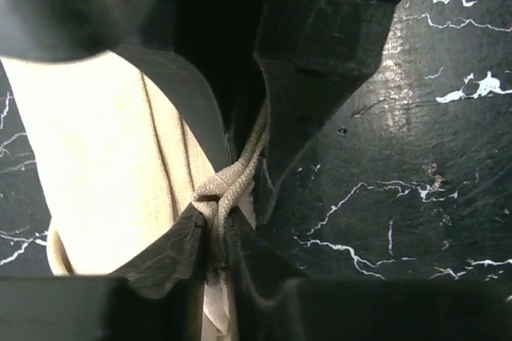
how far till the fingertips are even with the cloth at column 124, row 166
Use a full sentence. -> Counting only the direction the gripper points, the cloth at column 124, row 166 is ahead of the jaw tips by 1.8 inches.
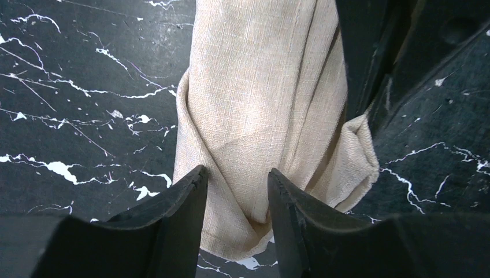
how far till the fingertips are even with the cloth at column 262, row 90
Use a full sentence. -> Counting only the direction the gripper points, the cloth at column 262, row 90 is ahead of the jaw tips by 1.6 inches.
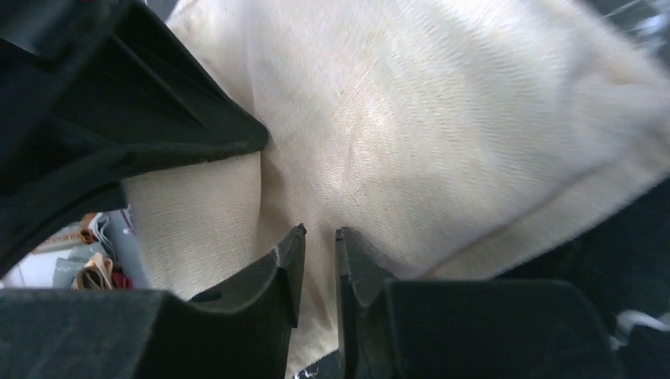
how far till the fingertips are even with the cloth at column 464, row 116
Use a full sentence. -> Counting only the direction the gripper points, the cloth at column 464, row 116 is ahead of the jaw tips by 0.2 inches.
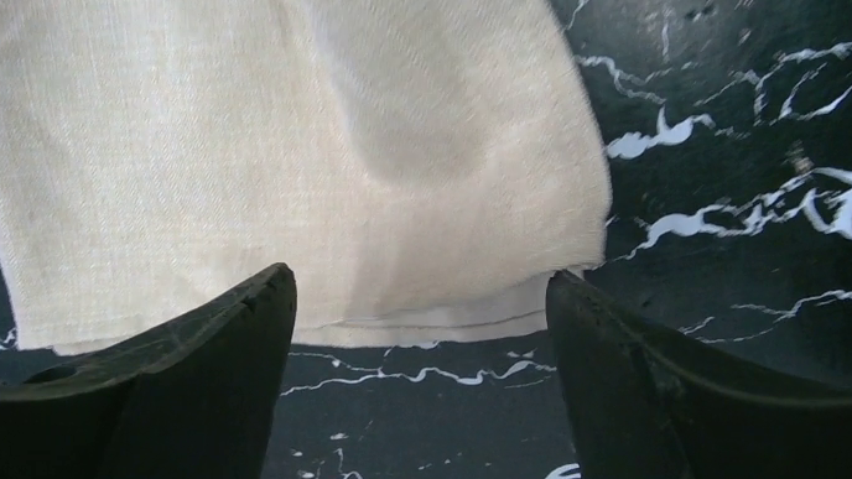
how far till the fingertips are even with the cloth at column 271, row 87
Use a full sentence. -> Counting only the direction the gripper points, the cloth at column 271, row 87 is ahead of the jaw tips by 3.3 inches.
